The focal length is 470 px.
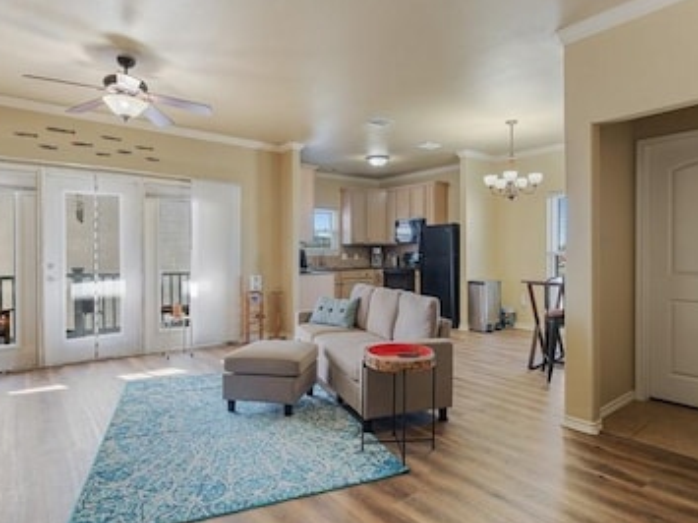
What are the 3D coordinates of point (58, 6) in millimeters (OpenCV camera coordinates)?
(-1814, -1607, 3081)

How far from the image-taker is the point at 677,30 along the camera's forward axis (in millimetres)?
2643

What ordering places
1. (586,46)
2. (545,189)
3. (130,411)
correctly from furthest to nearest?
(545,189)
(130,411)
(586,46)

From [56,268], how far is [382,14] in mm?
4395

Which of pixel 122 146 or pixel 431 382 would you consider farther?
pixel 122 146

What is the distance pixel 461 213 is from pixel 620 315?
4020 millimetres

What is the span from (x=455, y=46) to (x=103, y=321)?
485 centimetres

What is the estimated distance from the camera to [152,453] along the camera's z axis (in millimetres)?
3011

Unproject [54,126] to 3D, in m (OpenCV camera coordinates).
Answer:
(-3.15, -1.46, 5.29)

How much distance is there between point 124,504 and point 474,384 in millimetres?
3048

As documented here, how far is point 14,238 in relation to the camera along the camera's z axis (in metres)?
5.19

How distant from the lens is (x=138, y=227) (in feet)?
19.1

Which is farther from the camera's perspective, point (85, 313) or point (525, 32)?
point (85, 313)

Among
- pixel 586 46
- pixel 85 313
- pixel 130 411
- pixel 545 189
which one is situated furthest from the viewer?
pixel 545 189

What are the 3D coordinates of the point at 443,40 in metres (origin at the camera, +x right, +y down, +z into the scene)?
(0.72, -1.64, 3.43)

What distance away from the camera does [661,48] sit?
107 inches

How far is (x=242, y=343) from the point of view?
656cm

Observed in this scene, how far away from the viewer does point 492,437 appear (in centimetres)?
314

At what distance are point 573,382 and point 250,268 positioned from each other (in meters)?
4.62

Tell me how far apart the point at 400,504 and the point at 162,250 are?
468 cm

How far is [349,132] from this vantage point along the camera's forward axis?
240 inches

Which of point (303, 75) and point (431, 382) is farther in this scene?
point (303, 75)

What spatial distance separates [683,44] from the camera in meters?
2.62
